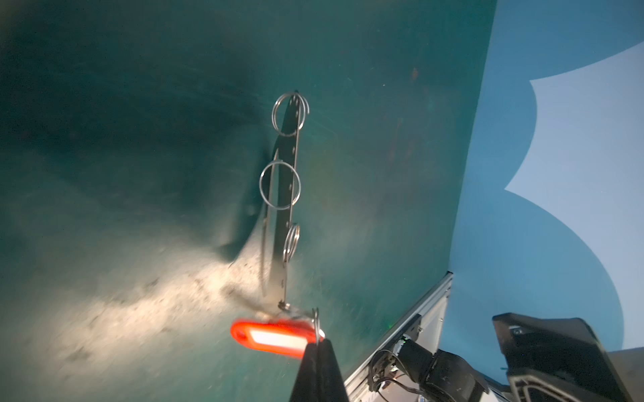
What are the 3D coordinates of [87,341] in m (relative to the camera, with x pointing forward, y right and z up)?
(0.137, -0.140, -0.067)

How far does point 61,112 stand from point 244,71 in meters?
0.102

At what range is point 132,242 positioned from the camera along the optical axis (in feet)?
0.463

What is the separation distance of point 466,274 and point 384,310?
1.177 feet

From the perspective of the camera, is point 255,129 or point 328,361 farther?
point 255,129

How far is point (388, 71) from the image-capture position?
0.269 metres

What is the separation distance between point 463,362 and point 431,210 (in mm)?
266

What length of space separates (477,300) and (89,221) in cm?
78.6

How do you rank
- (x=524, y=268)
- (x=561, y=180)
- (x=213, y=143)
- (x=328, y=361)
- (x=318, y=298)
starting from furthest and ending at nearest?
(x=524, y=268), (x=561, y=180), (x=318, y=298), (x=213, y=143), (x=328, y=361)

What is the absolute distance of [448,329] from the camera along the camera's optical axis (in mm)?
704

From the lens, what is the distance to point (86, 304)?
0.133m

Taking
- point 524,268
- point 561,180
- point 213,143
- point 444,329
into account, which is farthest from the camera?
point 444,329

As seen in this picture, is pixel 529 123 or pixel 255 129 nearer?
pixel 255 129

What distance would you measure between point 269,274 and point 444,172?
41.5 centimetres

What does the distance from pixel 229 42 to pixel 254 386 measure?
0.953 feet

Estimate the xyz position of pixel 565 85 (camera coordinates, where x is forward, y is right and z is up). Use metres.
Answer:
(0.427, 0.469, 0.245)

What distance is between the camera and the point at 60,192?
0.116 meters

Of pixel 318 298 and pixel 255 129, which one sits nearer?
pixel 255 129

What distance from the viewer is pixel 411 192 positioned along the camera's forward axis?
1.255 feet

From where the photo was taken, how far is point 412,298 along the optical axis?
1.650ft

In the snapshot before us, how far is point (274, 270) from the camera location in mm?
222

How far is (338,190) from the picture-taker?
0.850 feet

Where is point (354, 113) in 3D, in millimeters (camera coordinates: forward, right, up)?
(248, 41, 113)
